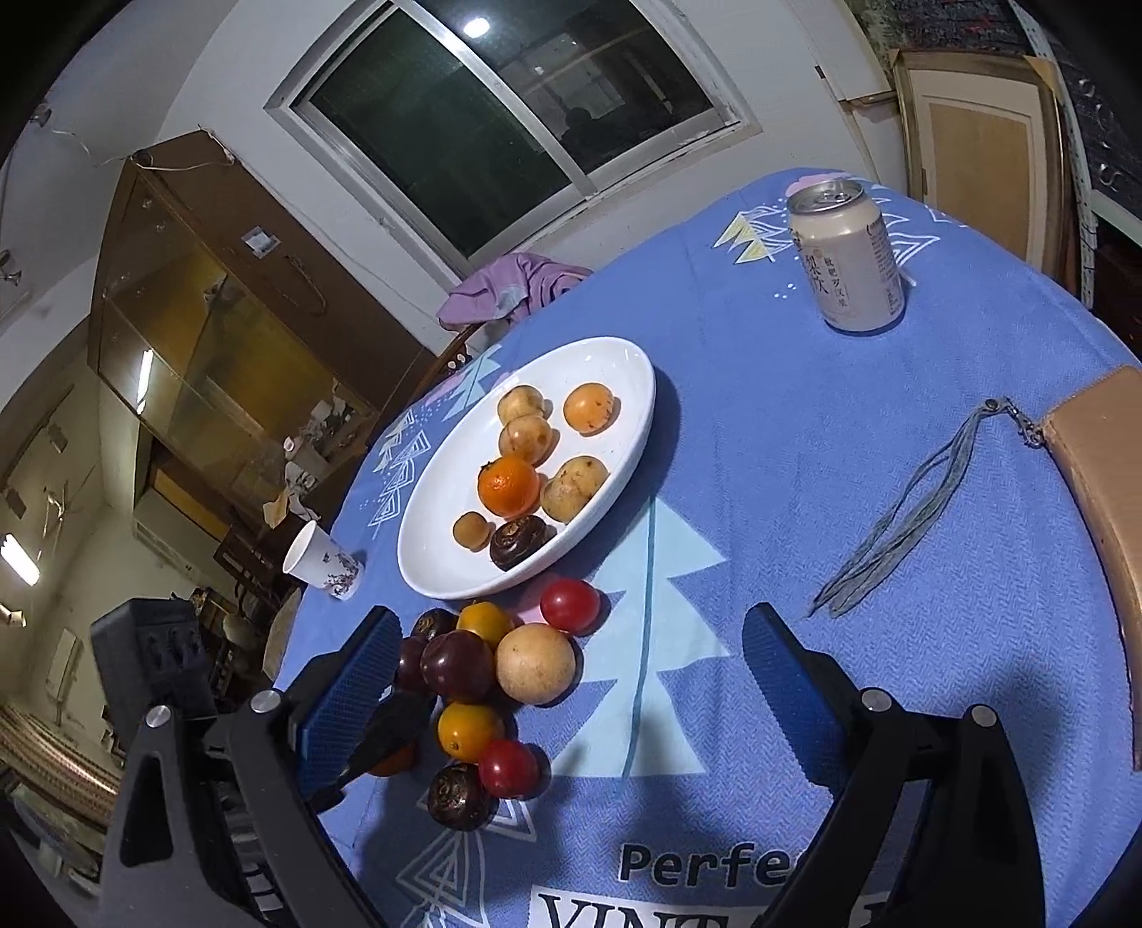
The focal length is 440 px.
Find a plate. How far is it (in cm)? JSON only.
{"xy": [437, 568], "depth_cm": 33.3}
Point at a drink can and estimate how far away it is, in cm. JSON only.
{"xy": [839, 230], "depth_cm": 18.3}
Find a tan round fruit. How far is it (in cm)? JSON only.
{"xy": [533, 655], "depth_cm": 21.3}
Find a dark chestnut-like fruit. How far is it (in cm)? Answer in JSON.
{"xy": [462, 804], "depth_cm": 18.2}
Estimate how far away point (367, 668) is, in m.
0.089
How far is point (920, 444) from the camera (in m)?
0.168
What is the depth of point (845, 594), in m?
0.157
